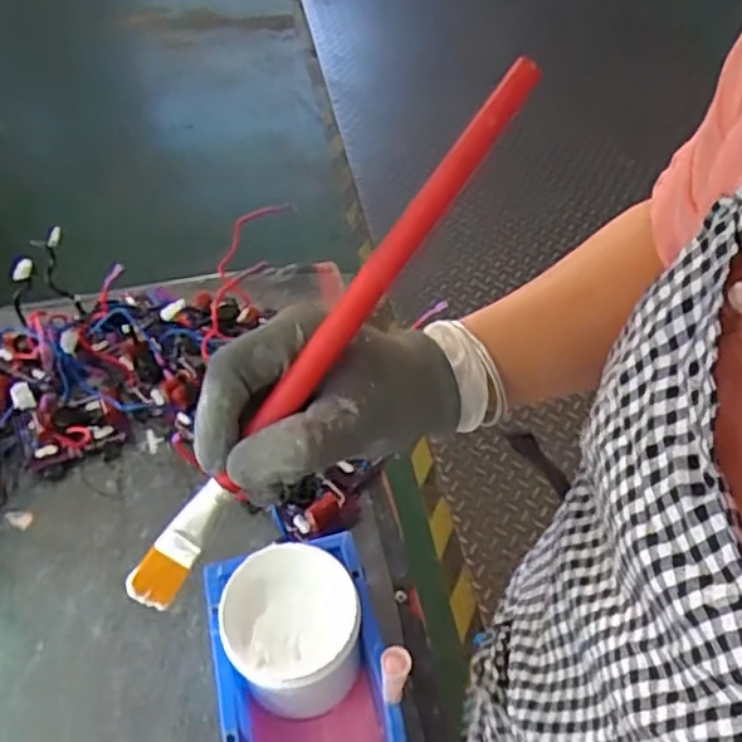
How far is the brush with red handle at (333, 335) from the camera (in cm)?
32.3
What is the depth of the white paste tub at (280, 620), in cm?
55.7
